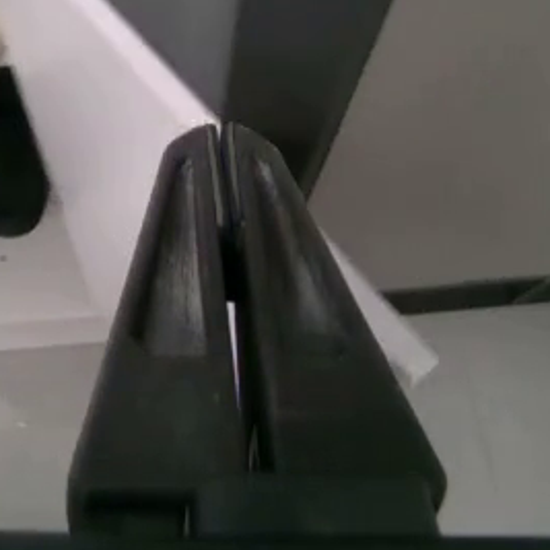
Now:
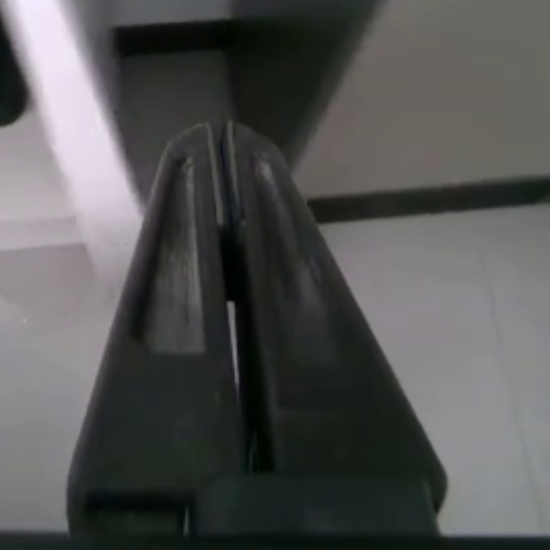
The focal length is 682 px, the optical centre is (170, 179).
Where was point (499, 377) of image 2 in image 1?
[485, 477]
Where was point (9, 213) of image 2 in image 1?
[18, 314]
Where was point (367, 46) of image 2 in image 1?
[330, 172]
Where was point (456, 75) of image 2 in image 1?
[411, 194]
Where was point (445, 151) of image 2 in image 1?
[415, 258]
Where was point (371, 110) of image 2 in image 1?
[342, 223]
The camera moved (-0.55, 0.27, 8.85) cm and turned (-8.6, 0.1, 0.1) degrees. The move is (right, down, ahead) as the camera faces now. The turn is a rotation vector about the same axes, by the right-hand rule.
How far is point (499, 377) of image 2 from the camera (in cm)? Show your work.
In image 1: (485, 477)
Lens distortion: small
Corrected for the turn = (485, 477) rotated by (8.6, -0.1, -0.1) degrees = (468, 361)
Parallax in x = 468 - 499 = -31 px
Pixels from centre = 468 - 170 = 298 px
Depth = (focal length · move right - pixels from centre · move ahead) / parallax = (682 · (-0.55) - 298 · 8.85) / (-31) = (-375.1 - 2637.3) / (-31) = -3012.4 / (-31) = 97.2 cm
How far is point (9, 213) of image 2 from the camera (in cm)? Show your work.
In image 1: (18, 314)
Lens distortion: small
Corrected for the turn = (18, 314) rotated by (8.6, -0.1, -0.1) degrees = (20, 210)
Parallax in x = 20 - 9 = 11 px
Pixels from centre = 20 - 170 = -150 px
Depth = (focal length · move right - pixels from centre · move ahead) / parallax = (682 · (-0.55) - (-150) · 8.85) / 11 = (-375.1 - (-1327.5)) / 11 = 952.4 / 11 = 86.6 cm
